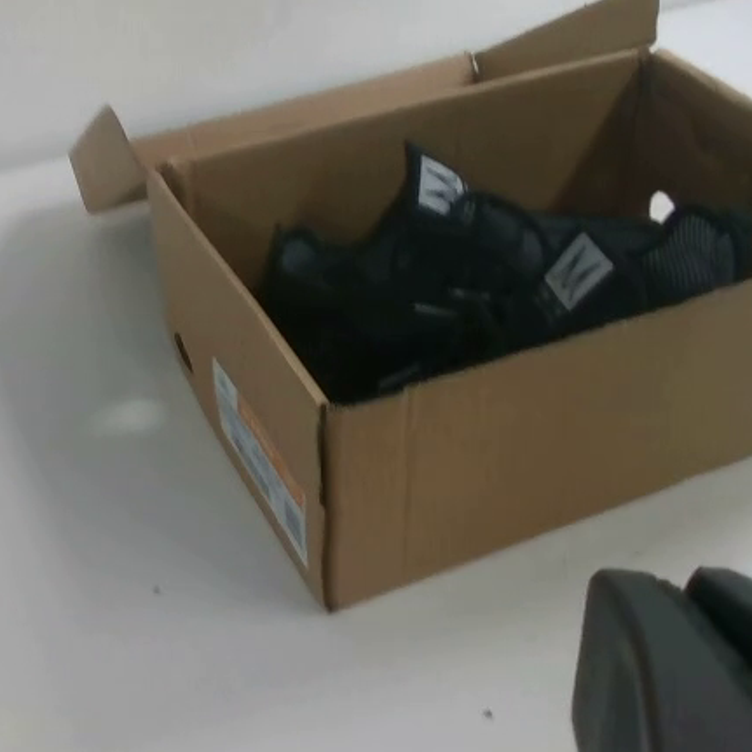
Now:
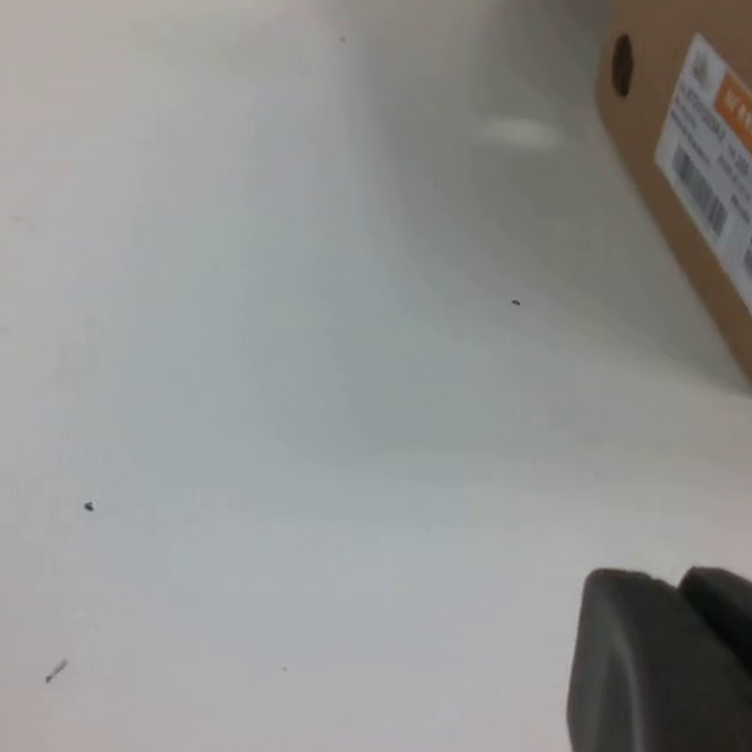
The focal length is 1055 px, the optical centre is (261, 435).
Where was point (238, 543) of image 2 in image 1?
out of view
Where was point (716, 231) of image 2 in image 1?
[267, 496]
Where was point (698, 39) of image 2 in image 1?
[215, 361]
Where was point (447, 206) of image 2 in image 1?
[89, 511]
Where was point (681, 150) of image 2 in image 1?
[232, 432]
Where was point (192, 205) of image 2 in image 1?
out of view
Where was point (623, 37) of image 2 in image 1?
[177, 334]
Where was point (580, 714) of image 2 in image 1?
on the gripper
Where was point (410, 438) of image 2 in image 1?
[101, 745]
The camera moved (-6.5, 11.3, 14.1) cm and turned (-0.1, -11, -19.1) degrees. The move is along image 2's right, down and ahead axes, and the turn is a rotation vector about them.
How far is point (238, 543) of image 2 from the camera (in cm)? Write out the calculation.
Same point in image 1: out of view, so can't triangulate
Estimated depth ≈ 27.6 cm
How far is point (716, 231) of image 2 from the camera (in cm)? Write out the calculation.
Same point in image 1: (267, 496)
Lens distortion: small
Without the rotation = (267, 496) rotated by (0.1, 11, 19.1) degrees = (448, 528)
Disparity in y = 528 − 231 = 297 px
Pixels from centre = 528 − 435 = 93 px
Depth = (focal length × move down − pixels from centre × move ahead) / disparity = (1055 × 11.3 − 93 × 14.1) / 297 = (11921.5 − 1311.3) / 297 = 10610.2 / 297 = 35.7 cm
